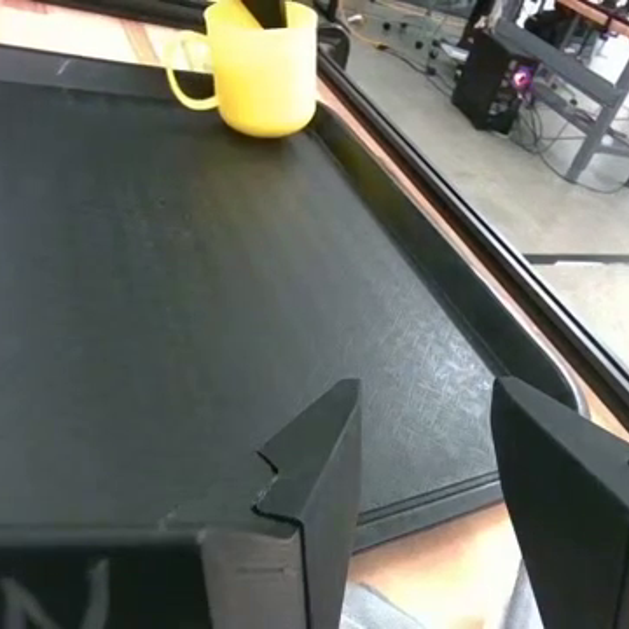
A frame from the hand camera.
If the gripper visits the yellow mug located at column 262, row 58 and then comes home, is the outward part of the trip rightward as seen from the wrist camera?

no

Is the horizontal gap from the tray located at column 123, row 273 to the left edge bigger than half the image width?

no

